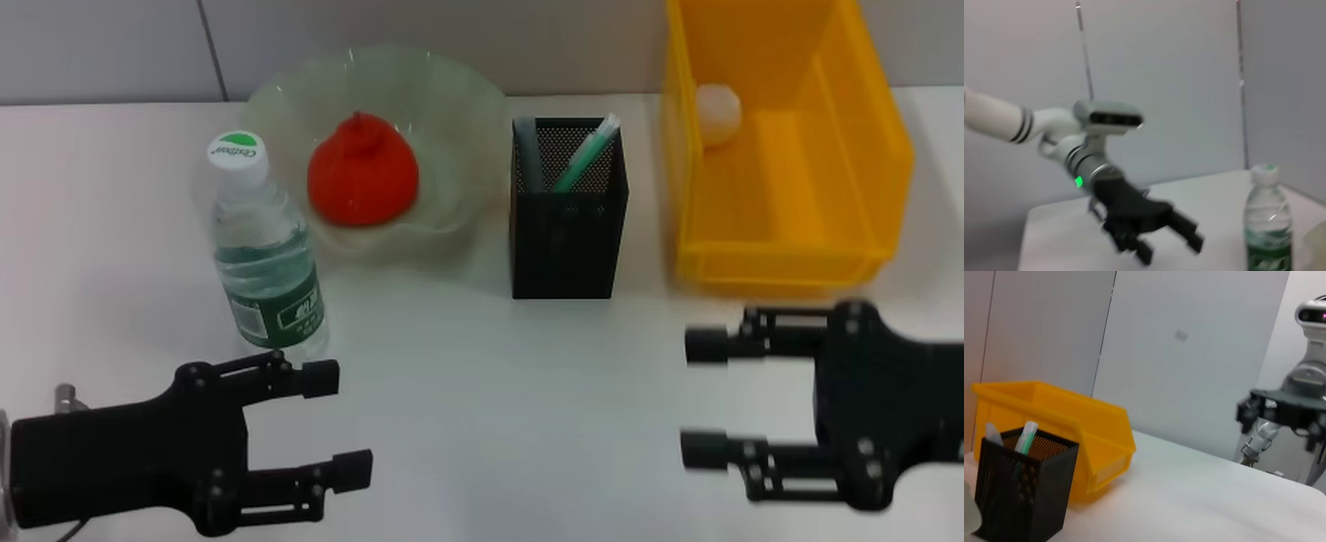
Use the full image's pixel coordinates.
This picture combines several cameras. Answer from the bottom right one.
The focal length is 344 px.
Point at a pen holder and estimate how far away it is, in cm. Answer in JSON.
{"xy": [1021, 488], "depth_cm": 33.7}
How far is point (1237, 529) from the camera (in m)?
0.507
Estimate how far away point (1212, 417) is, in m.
0.869
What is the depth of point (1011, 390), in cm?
55.9
